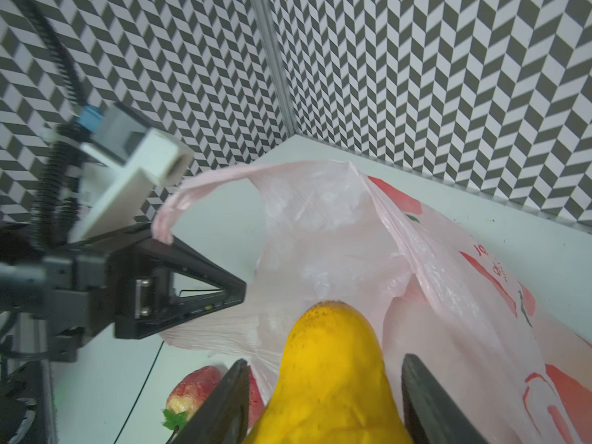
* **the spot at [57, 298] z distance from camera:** 14cm
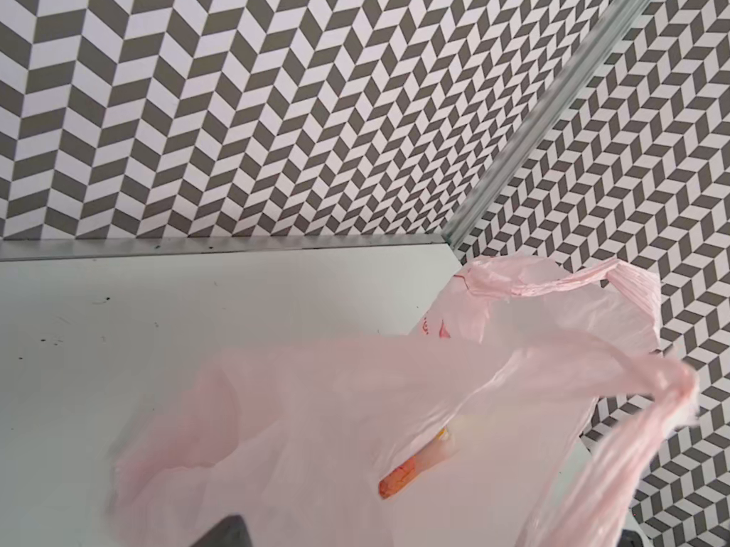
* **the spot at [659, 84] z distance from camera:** 59cm
